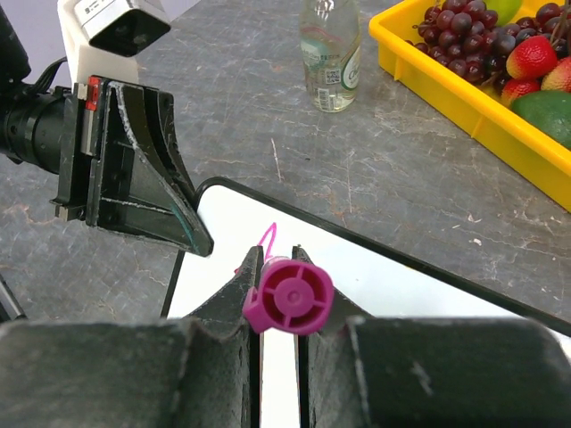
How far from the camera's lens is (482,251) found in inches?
12.78

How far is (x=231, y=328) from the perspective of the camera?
74 mm

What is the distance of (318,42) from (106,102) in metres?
0.24

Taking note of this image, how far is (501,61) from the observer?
0.38 m

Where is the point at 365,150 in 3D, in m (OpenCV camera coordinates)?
(0.095, -0.075, 0.405)

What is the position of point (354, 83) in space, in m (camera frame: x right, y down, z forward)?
(0.084, -0.155, 0.411)

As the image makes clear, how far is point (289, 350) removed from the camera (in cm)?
22.6

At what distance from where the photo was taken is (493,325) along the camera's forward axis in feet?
0.12

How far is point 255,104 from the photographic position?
0.47 metres

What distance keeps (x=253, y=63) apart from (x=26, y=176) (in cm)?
35.6

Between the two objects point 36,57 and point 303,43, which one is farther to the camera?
point 36,57

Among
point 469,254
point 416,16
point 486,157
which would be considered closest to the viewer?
point 469,254

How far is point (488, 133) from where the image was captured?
1.173ft

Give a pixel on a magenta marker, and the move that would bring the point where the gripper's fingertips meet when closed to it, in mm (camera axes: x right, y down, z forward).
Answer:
(287, 297), offset (3, -1, -78)

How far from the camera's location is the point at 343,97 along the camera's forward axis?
0.42m

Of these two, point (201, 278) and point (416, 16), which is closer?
point (201, 278)

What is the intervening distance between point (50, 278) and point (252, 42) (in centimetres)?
43.3

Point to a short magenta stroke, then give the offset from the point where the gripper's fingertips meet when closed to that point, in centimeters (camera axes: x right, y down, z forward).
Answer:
(273, 228), offset (-0.4, -0.9, 6.6)

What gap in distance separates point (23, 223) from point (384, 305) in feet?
1.48
